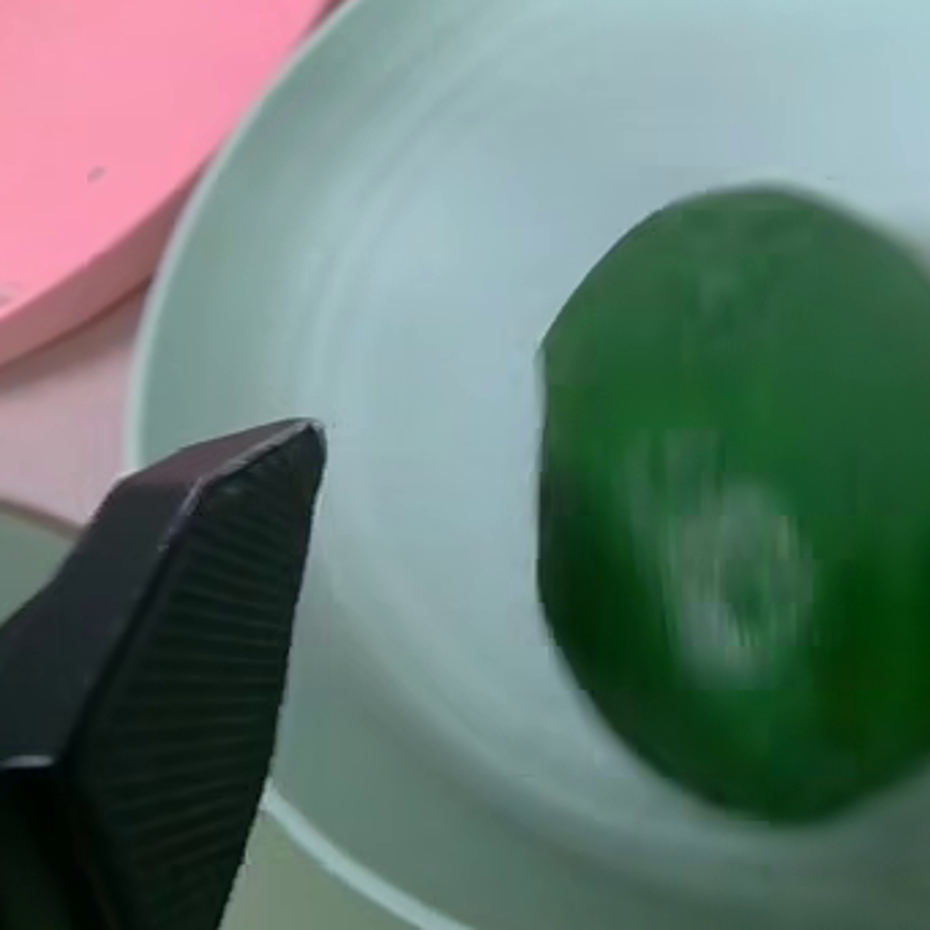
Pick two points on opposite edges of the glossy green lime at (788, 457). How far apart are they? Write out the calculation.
Physical span ≈ 6.8 cm
Edges: (788, 192), (788, 825)
Span in the image = 825 − 192 = 633 px
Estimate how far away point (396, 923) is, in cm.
13.3
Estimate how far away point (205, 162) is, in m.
0.197
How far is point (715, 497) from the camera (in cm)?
9.8
